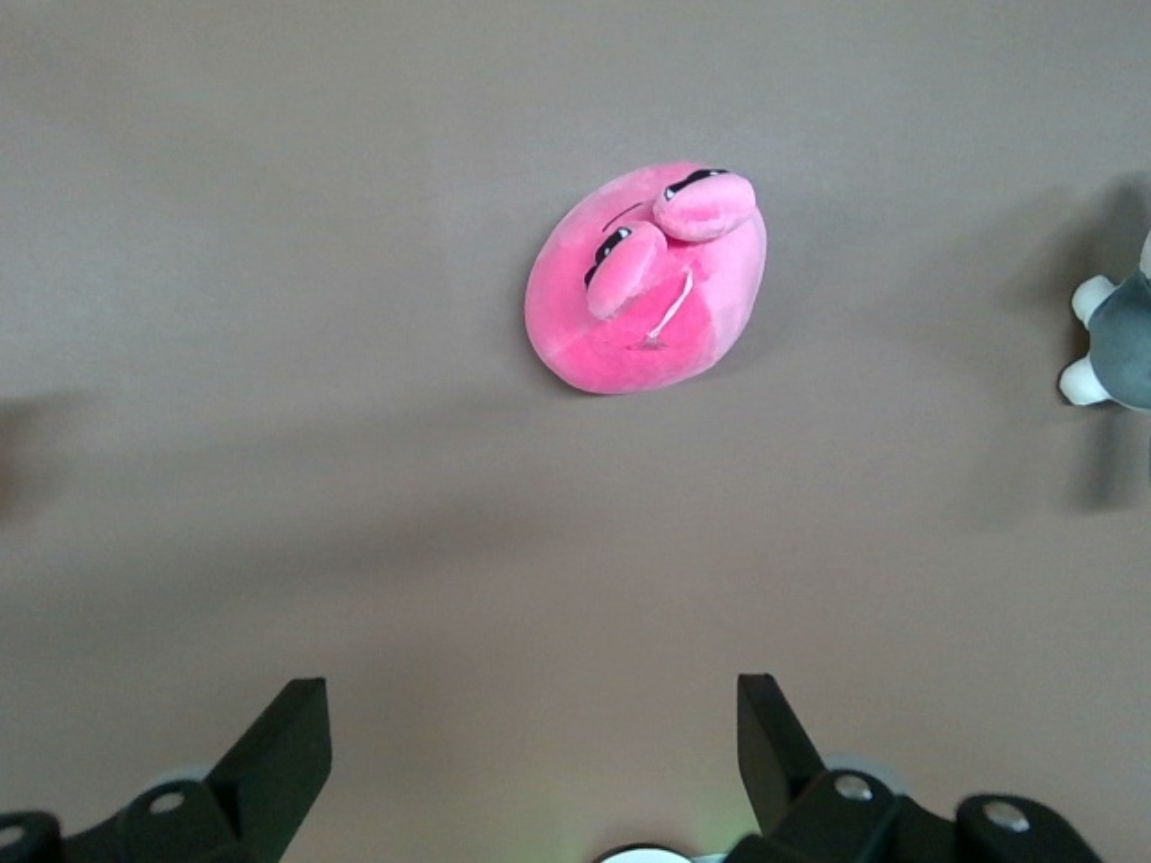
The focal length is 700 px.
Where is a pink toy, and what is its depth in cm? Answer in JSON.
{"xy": [644, 277], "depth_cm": 42.1}
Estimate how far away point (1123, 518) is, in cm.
64.7
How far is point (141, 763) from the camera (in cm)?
65.8
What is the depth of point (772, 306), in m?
0.596
